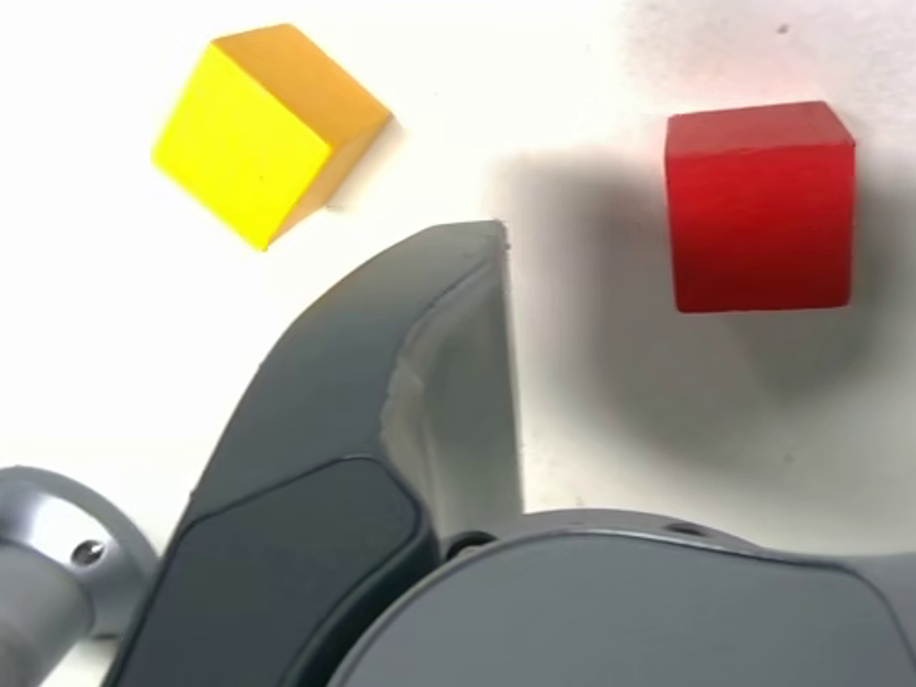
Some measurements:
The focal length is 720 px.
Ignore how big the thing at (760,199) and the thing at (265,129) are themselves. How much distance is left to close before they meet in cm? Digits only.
7.8
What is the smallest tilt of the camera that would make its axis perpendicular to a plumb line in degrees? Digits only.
55
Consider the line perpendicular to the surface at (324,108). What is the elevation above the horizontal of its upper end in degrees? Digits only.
1
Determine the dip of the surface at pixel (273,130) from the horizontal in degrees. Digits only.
1
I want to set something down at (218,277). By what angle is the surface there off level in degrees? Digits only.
0
